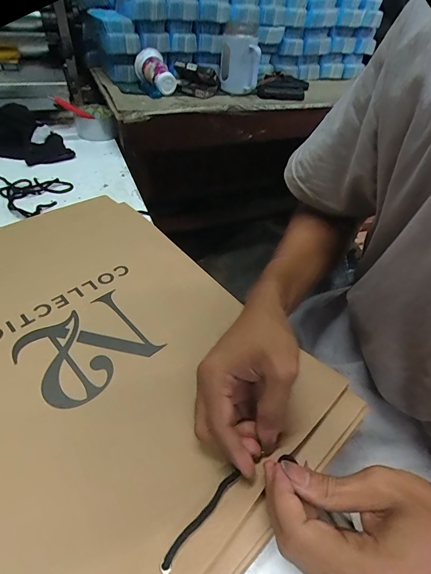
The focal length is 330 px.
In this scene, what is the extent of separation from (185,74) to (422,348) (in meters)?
0.770

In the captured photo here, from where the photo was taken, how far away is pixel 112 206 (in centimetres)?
49.5

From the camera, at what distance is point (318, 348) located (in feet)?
1.449

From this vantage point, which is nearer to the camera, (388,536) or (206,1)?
(388,536)

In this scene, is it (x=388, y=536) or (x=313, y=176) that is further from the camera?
(x=313, y=176)

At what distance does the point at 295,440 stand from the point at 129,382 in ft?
0.516

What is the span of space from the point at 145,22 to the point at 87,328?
0.705 metres

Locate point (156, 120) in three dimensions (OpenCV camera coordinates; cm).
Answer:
(-11.5, -32.5, 64.0)

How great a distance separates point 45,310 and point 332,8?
104.3 cm

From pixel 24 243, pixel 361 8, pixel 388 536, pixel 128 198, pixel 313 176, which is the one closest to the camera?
pixel 388 536

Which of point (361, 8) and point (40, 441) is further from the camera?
point (361, 8)

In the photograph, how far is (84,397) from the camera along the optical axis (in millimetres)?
293

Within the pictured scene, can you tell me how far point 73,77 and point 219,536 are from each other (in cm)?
86.8

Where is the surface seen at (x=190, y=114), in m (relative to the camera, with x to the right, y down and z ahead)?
(-0.052, -0.353, 0.670)

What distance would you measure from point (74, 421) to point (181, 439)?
0.093 metres

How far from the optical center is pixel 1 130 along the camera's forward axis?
616mm

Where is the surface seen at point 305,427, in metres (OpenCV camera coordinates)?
(0.078, 0.122, 0.286)

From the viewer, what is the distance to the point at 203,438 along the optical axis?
0.264m

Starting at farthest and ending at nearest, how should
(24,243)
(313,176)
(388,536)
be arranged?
(24,243)
(313,176)
(388,536)

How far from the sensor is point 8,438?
26.4 centimetres

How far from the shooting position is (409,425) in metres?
0.344

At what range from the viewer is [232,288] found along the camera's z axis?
1.461 m

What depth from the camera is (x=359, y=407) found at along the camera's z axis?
0.311 meters
